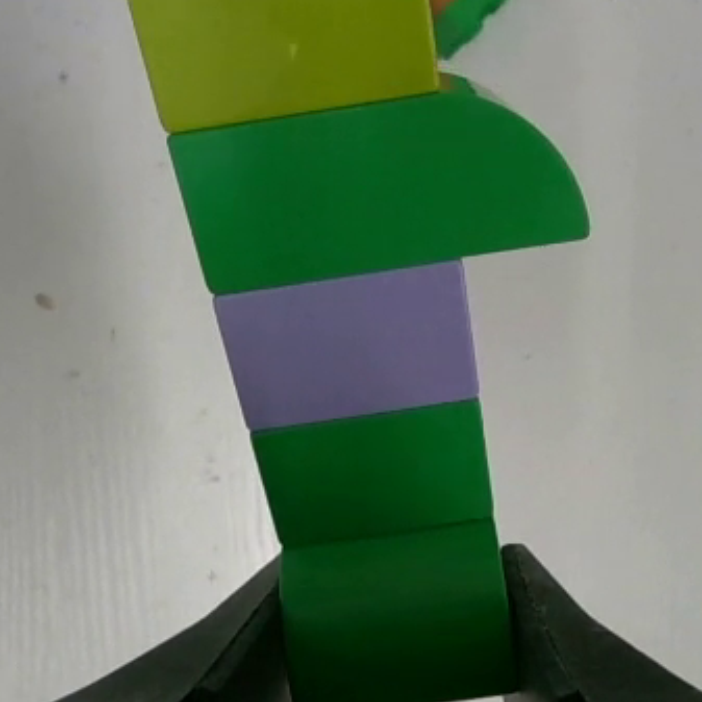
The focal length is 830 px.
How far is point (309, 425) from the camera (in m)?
0.114
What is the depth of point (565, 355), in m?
0.342
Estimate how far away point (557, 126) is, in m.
0.331
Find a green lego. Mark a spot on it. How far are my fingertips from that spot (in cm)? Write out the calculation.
Where the fingertips would meet: pixel (408, 564), depth ≈ 14.9 cm
Green lego: pixel (403, 471), depth ≈ 11.7 cm
Ahead = object depth − fingertip depth = 11.7 − 14.9 = -3.2 cm
Right of the fingertips ≈ 0.0 cm
Down from the fingertips ≈ -1.7 cm
Distance = √(ahead² + right² + down²) = √((-3.2)² + 0.0² + (-1.7)²) = 3.6 cm
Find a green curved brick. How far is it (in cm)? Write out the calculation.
Pixel: (421, 180)
Edges: (188, 212), (556, 152)
Size in pixels = √((556 − 188)² + (212 − 152)²) = 373 px
True size ≈ 4.5 cm
Depth = focal length × true size / size in pixels = 830 × 4.5 / 373 = 10.0 cm
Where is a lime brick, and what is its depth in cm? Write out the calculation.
Pixel: (251, 36)
Edges: (141, 43), (428, 5)
Size in pixels = √((428 − 141)² + (43 − 5)²) = 290 px
True size ≈ 3.3 cm
Depth = focal length × true size / size in pixels = 830 × 3.3 / 290 = 9.4 cm
